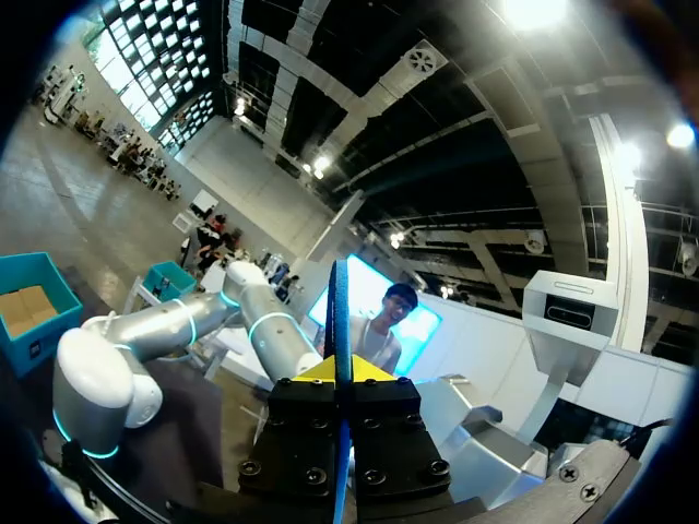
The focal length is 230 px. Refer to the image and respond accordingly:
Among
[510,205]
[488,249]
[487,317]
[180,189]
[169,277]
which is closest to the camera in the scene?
[169,277]

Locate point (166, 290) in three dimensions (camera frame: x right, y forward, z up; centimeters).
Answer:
(-114.0, 112.5, -14.7)

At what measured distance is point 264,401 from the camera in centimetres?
217.5

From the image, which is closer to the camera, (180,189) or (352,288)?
(352,288)

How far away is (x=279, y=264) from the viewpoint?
4.896 m

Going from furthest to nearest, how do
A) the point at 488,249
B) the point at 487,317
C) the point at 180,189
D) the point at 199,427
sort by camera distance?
the point at 180,189 > the point at 488,249 > the point at 487,317 > the point at 199,427

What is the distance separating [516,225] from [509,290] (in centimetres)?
231.2

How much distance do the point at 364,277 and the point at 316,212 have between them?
5845 millimetres

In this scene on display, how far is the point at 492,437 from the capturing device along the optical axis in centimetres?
23.3

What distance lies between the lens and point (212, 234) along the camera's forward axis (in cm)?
384.0

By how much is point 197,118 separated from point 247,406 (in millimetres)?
8459

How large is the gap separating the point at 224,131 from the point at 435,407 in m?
8.716

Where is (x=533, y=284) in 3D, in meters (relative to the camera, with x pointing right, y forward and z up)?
(0.300, 0.283, -0.027)

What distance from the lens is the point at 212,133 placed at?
590.9 centimetres

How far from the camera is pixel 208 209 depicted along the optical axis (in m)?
5.889

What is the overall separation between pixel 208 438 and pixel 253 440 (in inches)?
51.76

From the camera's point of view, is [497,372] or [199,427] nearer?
[199,427]

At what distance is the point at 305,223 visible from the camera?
721.7 cm

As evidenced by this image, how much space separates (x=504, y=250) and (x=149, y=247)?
7704 millimetres

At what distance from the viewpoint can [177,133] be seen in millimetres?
5119

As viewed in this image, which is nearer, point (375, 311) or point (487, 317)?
point (375, 311)

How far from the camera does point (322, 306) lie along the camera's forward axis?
188.7 cm

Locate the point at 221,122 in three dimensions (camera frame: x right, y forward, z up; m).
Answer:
(-4.393, 5.990, 5.037)
